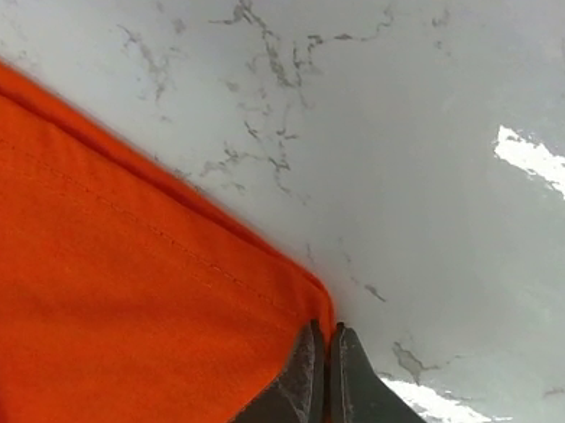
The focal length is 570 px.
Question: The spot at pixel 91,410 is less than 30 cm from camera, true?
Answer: Yes

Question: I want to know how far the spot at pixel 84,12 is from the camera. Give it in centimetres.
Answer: About 15.1 cm

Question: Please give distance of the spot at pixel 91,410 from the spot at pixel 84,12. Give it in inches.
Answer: About 4.4 in

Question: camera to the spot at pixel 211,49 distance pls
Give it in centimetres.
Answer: About 14.5 cm

